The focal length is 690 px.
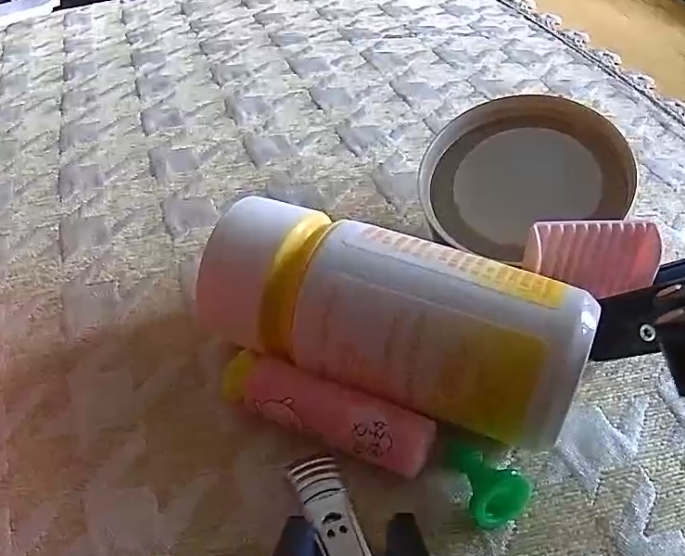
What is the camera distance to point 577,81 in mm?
377

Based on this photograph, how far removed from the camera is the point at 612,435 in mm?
188

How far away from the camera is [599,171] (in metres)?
0.23

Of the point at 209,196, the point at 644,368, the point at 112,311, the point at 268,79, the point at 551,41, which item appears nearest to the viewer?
the point at 644,368

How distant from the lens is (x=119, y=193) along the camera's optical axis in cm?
28.6

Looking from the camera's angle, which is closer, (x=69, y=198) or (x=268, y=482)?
(x=268, y=482)

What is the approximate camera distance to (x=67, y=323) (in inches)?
8.84

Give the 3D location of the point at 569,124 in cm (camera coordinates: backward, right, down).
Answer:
(-24.0, 8.2, -5.7)

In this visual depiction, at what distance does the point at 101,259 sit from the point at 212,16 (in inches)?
10.56

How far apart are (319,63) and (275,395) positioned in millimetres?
254

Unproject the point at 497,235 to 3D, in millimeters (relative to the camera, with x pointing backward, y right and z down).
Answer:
(-227, 51, -15)

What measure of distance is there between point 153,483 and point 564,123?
0.18 meters

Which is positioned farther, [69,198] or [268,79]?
[268,79]

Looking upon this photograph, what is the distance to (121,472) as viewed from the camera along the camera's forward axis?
179 millimetres

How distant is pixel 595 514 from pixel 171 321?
5.69 inches

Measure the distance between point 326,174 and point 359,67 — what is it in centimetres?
11.6

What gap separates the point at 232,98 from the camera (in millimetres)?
353

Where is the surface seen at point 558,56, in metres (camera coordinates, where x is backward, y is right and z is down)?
(-0.405, 0.133, -0.141)

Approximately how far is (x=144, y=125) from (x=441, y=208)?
0.17 m

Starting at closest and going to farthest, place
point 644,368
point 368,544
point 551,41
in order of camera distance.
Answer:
point 368,544 → point 644,368 → point 551,41

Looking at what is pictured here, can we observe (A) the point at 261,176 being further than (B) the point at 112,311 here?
Yes

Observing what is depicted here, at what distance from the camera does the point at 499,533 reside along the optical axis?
0.16m

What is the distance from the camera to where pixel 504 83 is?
1.204ft
